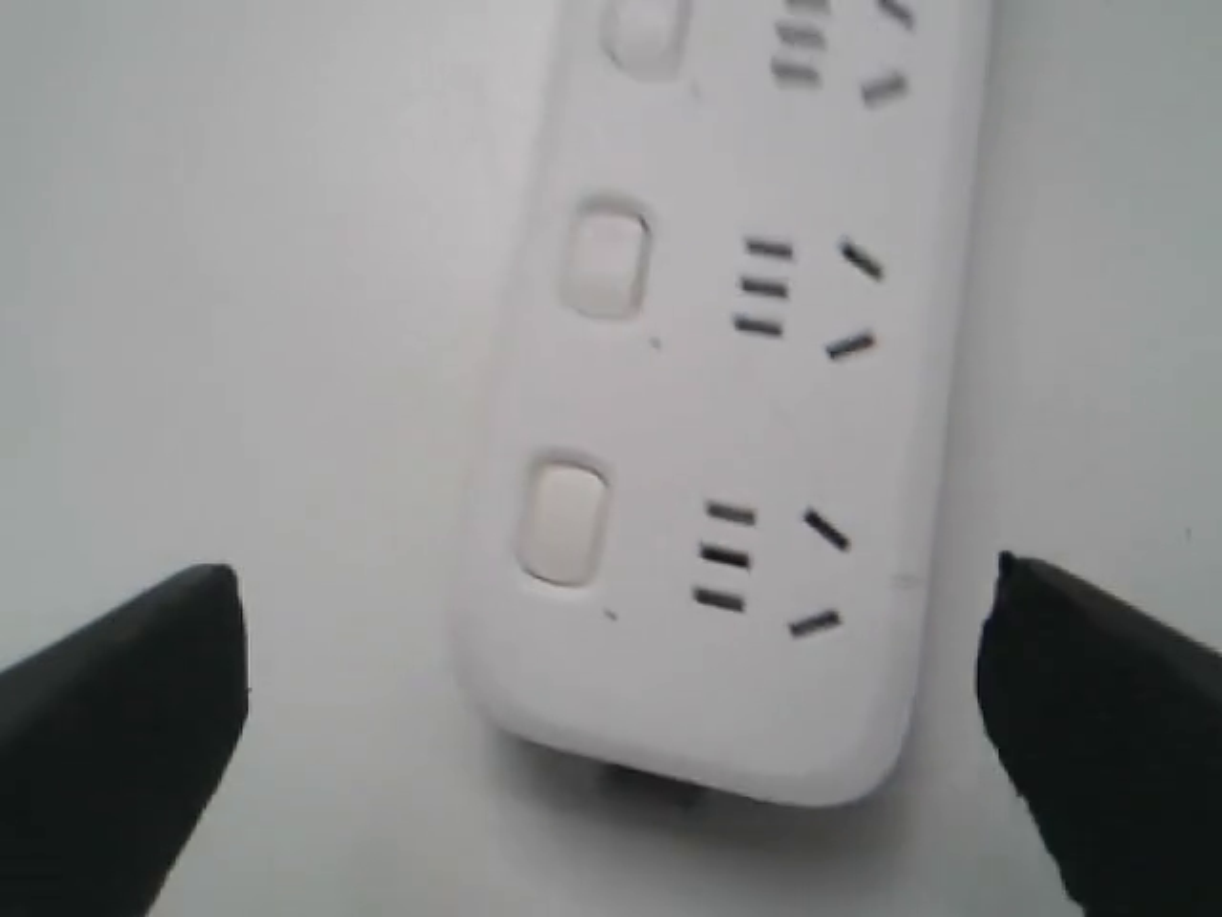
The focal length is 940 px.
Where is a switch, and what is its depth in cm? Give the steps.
Position in the image: (562, 520)
Edge pixels: (549, 581), (575, 465)
Apparent size = sqrt((575 - 549)^2 + (581 - 465)^2) = 119 px
Physical size: about 1.9 cm
Depth = focal length * physical size / apparent size = 940 * 1.9 / 119 = 15.0 cm
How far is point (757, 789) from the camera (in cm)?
13.7
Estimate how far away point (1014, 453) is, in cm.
17.7
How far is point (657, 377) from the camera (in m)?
0.152
